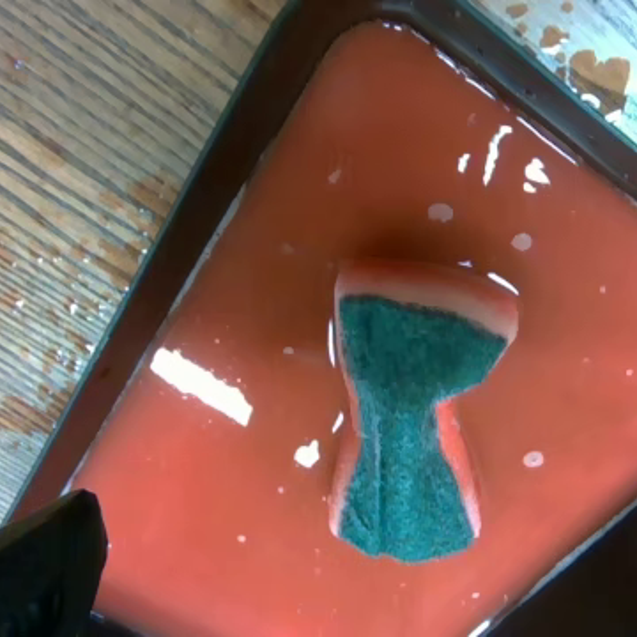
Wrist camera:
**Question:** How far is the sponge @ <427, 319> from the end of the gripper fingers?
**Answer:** 7 centimetres

